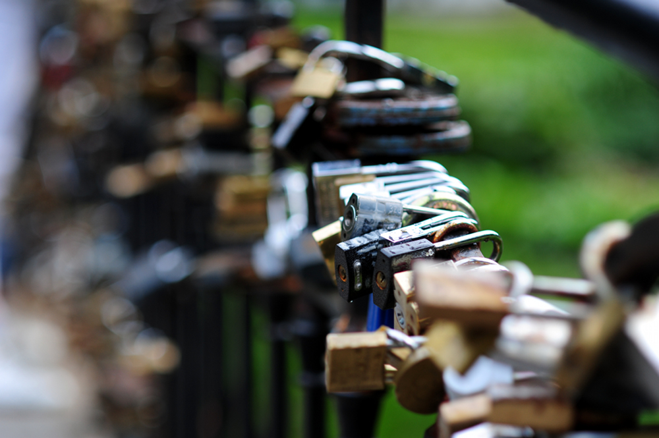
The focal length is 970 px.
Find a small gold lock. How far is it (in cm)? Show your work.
Position in the image: (459, 297)
Edge pixels: (414, 283), (507, 311)
Span in the image = sqrt((507 - 414)^2 + (311 - 283)^2) = 97 px
Actual span: about 4.1 cm
Depth = focal length * actual span / span in the image = 970 * 4.1 / 97 = 41.0 cm
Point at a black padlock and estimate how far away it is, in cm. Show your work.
Position in the image: (371, 249)
Edge pixels: (337, 277), (460, 211)
Span in the image = sqrt((460 - 337)^2 + (277 - 211)^2) = 140 px
Actual span: about 7.4 cm
Depth = focal length * actual span / span in the image = 970 * 7.4 / 140 = 51.3 cm
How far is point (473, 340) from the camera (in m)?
0.427
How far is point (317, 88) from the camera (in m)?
0.643
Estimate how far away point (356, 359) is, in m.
0.512
